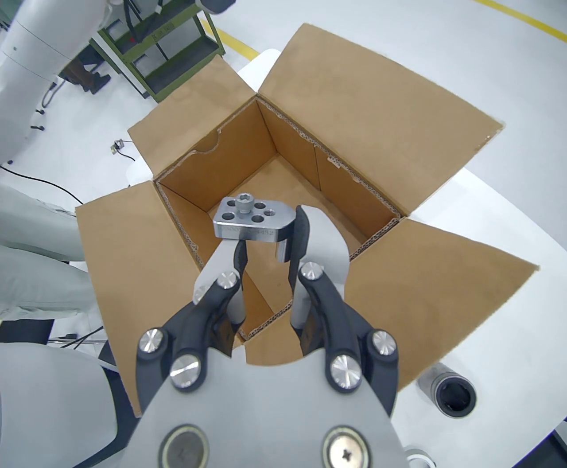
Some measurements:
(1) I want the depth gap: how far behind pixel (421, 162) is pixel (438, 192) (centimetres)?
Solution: 16.1cm
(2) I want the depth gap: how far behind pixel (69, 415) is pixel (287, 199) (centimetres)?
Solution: 19.9cm
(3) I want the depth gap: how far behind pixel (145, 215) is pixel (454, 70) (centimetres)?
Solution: 78.0cm
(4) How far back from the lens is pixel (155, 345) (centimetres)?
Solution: 6.7cm
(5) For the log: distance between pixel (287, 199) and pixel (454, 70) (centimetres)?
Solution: 146.7cm
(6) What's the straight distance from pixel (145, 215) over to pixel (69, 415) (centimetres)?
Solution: 28.9cm
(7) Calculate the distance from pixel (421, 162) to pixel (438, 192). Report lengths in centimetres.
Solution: 22.0cm
